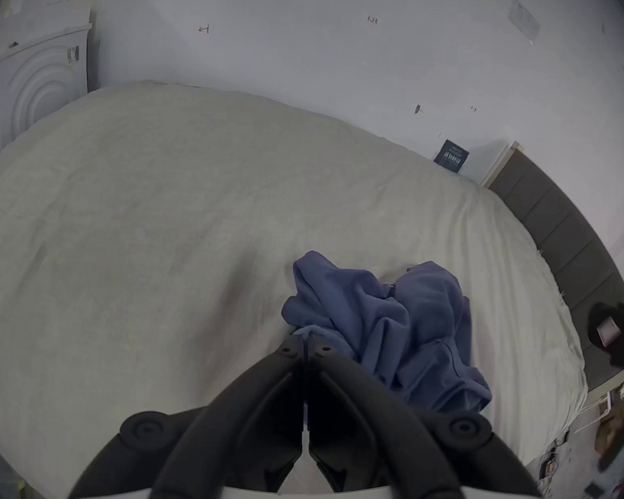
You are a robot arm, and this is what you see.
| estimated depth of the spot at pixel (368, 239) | 37 cm |
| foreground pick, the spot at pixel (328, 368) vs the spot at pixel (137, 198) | the spot at pixel (328, 368) |
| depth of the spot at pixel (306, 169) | 46 cm |
